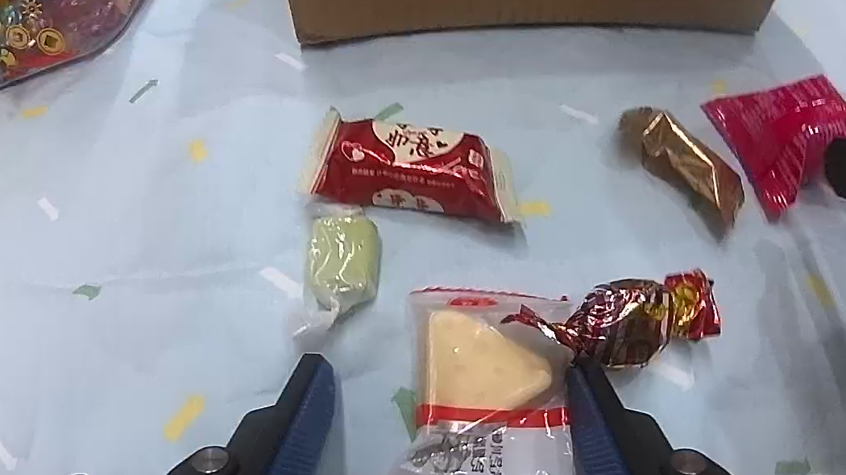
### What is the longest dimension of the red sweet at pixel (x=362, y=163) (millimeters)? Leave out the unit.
61

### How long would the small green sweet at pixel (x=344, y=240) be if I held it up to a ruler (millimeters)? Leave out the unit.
30

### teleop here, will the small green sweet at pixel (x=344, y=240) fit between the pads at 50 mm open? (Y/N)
Y.

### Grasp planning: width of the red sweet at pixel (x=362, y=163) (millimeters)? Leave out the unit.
24

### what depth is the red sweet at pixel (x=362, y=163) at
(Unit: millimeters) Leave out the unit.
138

